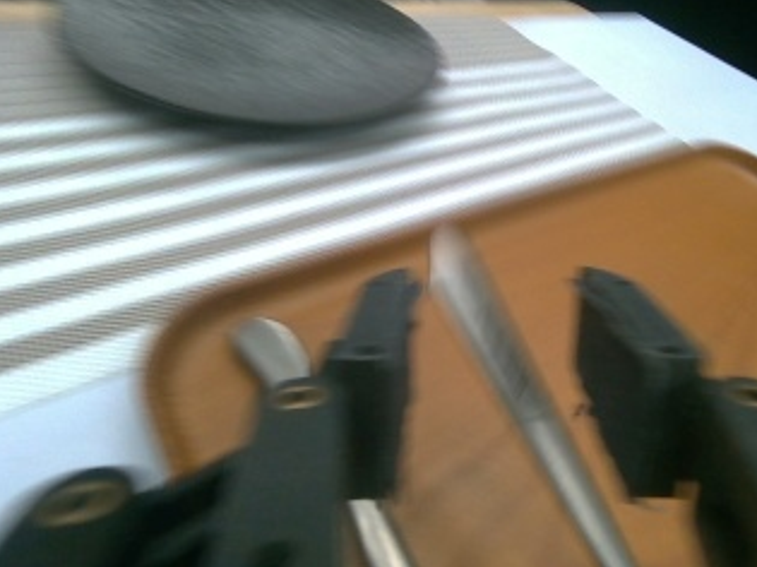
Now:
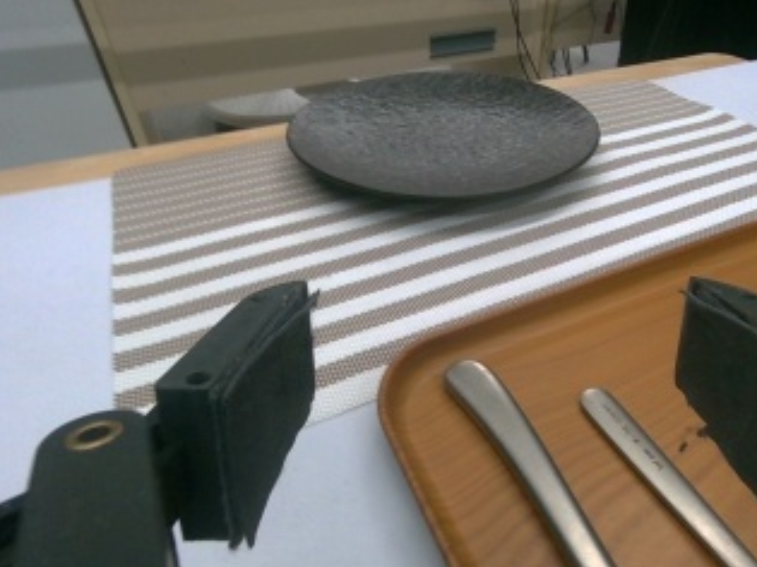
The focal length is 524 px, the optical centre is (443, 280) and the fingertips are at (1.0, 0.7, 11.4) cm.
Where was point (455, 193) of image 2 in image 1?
[269, 116]
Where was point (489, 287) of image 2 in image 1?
[299, 230]
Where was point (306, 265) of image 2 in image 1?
[68, 189]
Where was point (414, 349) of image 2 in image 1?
[198, 305]
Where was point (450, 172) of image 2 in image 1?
[267, 90]
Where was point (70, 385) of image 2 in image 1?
out of view
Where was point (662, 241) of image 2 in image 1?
[492, 192]
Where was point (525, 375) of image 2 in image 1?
[328, 334]
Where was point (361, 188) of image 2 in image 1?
[147, 98]
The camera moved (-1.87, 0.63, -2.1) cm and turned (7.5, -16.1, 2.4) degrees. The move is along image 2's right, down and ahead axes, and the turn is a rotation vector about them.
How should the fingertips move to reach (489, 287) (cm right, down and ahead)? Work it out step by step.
Match in image 1: (299, 230)
Lens distortion: small
Corrected for the turn = (299, 230) rotated by (-7.5, 16.1, -2.4) degrees = (450, 303)
Parallax in x = 450 - 489 = -39 px
Pixels from centre = 450 - 443 = 7 px
Depth = (focal length * move right - pixels from centre * move ahead) / parallax = (524 * (-1.87) - 7 * (-2.1)) / (-39) = (-979.88 - (-14.7)) / (-39) = -965.18 / (-39) = 24.7 cm
Right of the camera = (x - centre x) * depth / focal length = (489 - 443) * 24.7 / 524 = 2.2 cm
Down from the camera = (y - centre y) * depth / focal length = (287 - 280) * 24.7 / 524 = 0.3 cm
Offset = (right, down, depth) - fingertips = (2.2, 0.3, 24.7) - (1.0, 0.7, 11.4) = (1.2, -0.4, 13.3) cm
Is that point where the fingertips would close? no
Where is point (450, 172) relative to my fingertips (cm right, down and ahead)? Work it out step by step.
Match in image 1: (267, 90)
Lens distortion: small
Corrected for the turn = (267, 90) rotated by (-7.5, 16.1, -2.4) degrees = (418, 176)
Parallax in x = 418 - 450 = -32 px
Pixels from centre = 418 - 443 = -25 px
Depth = (focal length * move right - pixels from centre * move ahead) / parallax = (524 * (-1.87) - (-25) * (-2.1)) / (-32) = (-979.88 - 52.5) / (-32) = -1032.38 / (-32) = 32.3 cm
Right of the camera = (x - centre x) * depth / focal length = (450 - 443) * 32.3 / 524 = 0.4 cm
Down from the camera = (y - centre y) * depth / focal length = (172 - 280) * 32.3 / 524 = -6.7 cm
Offset = (right, down, depth) - fingertips = (0.4, -6.7, 32.3) - (1.0, 0.7, 11.4) = (-0.6, -7.4, 20.9) cm
Is that point where the fingertips would close? no
